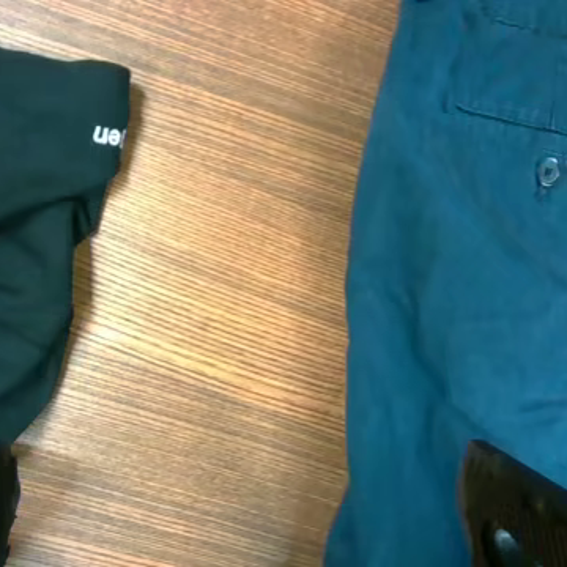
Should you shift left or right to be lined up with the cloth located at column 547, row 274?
right
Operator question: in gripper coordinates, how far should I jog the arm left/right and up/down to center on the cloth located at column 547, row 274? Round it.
16 cm right and 4 cm down
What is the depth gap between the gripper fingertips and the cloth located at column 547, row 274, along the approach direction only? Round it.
~17 cm
